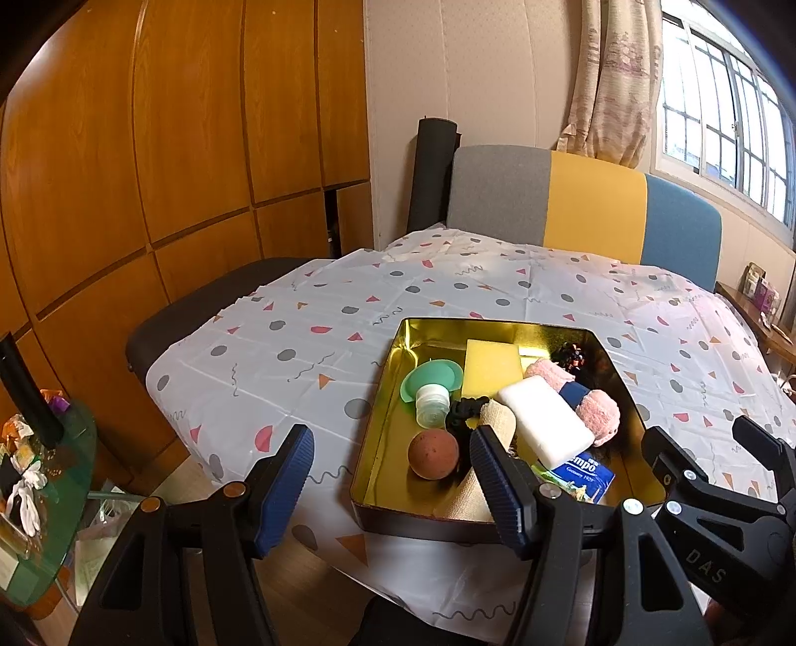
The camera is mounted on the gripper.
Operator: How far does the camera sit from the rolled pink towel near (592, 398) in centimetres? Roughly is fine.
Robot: Relative to the camera, the rolled pink towel near (592, 398) sits at a depth of 26 centimetres.
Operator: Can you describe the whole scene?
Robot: A shallow open tray of assorted small items sits on a bed covered with a patterned white sheet. Wooden panels line the left side of the room, and a barred window with a curtain is on the right. Black gripper parts are visible in the foreground.
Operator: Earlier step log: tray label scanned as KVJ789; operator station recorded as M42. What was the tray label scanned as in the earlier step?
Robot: The tray label was scanned as KVJ789.
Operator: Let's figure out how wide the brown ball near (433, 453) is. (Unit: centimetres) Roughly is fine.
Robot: The physical width of the brown ball near (433, 453) comes out to 4 centimetres.
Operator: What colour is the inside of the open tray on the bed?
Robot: The inside of the tray is gold.
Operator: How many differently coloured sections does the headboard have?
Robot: Three sections
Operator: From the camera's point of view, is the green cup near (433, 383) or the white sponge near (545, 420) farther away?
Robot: Depth comparison of the white sponge near (545, 420) and the green cup near (433, 383): the farther is the green cup.
